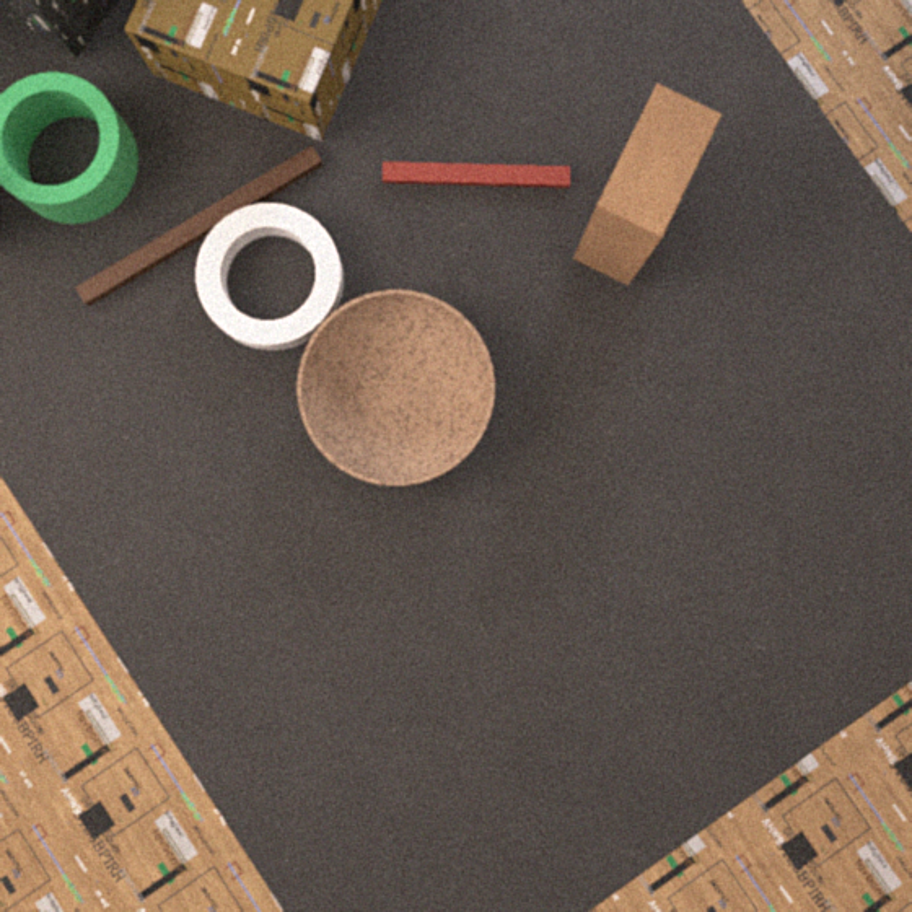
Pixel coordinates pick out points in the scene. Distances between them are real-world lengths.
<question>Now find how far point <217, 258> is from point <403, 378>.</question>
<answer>17.3 cm</answer>
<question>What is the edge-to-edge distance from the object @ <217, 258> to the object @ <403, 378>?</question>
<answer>1.1 cm</answer>
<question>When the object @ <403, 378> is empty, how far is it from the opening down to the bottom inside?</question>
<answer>4.1 cm</answer>
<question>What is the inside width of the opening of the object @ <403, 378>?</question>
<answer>14.4 cm</answer>
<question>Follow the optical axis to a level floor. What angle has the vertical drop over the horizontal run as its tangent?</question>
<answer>85°</answer>
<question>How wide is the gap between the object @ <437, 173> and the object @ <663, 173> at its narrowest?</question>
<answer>2.9 cm</answer>
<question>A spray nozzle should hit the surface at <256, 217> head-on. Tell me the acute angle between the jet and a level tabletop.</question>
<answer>89°</answer>
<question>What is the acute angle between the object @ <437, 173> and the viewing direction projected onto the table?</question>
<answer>87°</answer>
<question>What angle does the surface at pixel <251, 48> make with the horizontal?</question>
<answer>0°</answer>
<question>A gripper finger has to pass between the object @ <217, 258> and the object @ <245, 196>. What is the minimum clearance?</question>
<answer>0.4 cm</answer>
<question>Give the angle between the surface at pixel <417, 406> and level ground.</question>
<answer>0°</answer>
